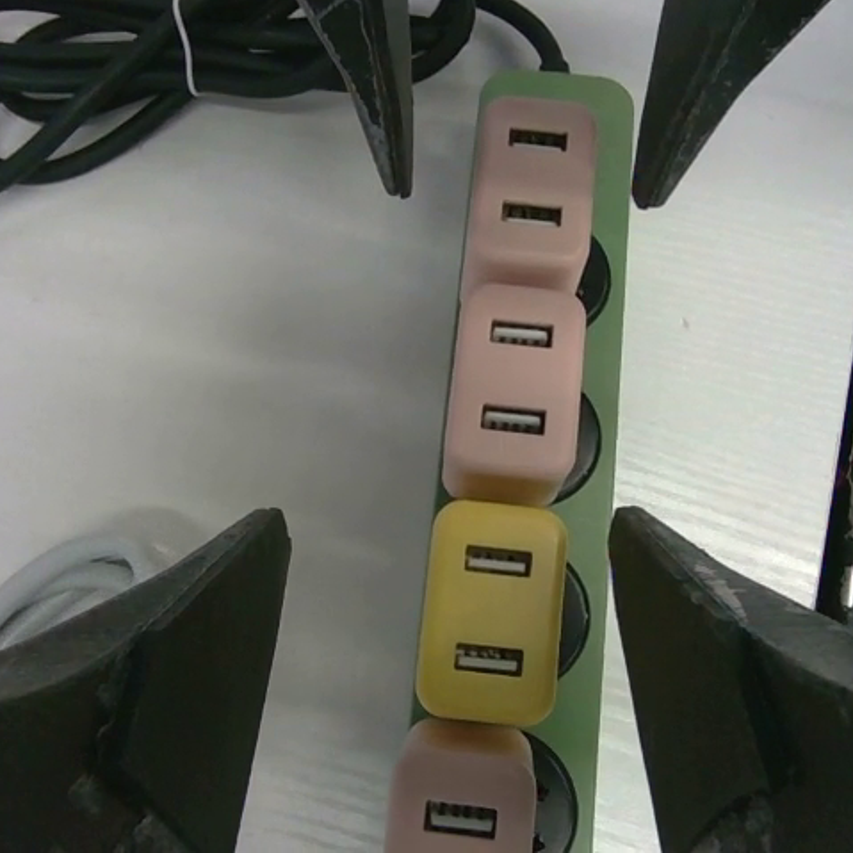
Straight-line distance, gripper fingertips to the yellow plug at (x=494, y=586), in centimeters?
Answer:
1.5
